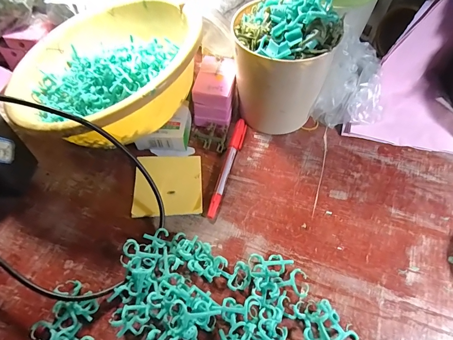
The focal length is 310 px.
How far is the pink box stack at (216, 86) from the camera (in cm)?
39.4
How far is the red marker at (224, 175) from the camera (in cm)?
36.1
